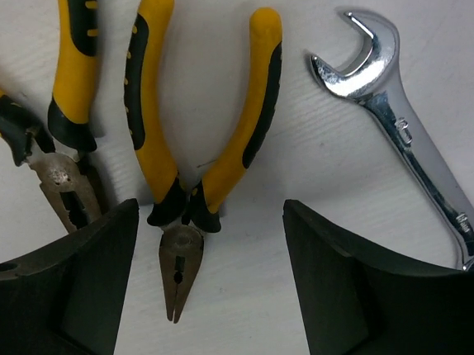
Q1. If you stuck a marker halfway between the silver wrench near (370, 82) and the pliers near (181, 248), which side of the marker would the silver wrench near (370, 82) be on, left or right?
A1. right

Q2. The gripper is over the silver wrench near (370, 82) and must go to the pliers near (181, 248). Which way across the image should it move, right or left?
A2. left

